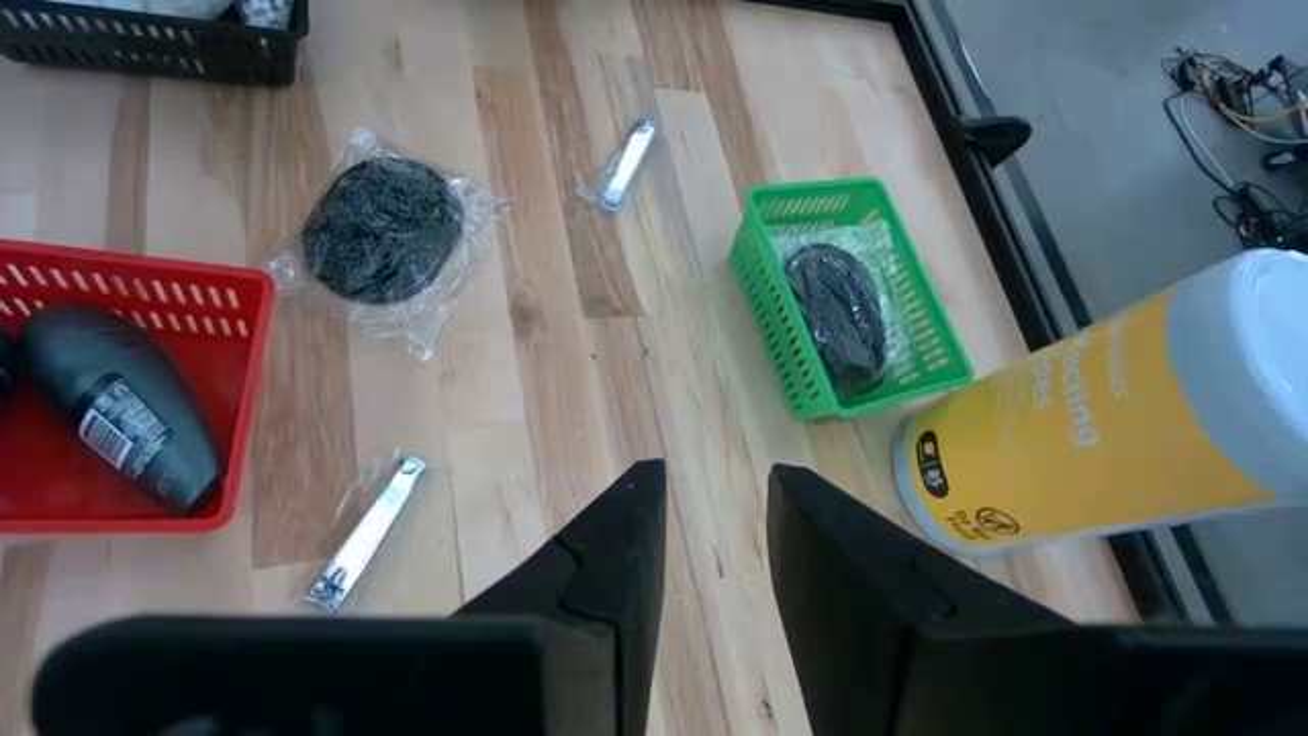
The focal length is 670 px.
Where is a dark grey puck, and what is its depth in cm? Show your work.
Location: (383, 225)
Opposite edges: (325, 194), (441, 267)
Span in the image = √((441 − 325)² + (267 − 194)²) = 137 px
Real span ≈ 7.4 cm
Depth = focal length × real span ÷ span in the image = 670 × 7.4 ÷ 137 = 36.2 cm
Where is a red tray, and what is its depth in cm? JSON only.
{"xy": [201, 305], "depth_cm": 30.2}
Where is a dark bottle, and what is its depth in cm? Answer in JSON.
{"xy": [103, 369], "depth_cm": 26.3}
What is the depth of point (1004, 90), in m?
2.314
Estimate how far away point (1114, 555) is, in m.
0.474
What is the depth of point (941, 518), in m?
0.403
